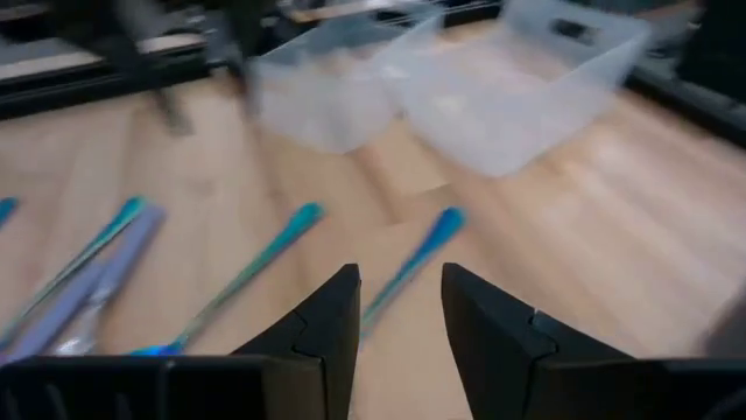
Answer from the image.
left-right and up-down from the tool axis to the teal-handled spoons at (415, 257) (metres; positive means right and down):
(0.021, 0.071)
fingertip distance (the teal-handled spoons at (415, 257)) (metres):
0.166
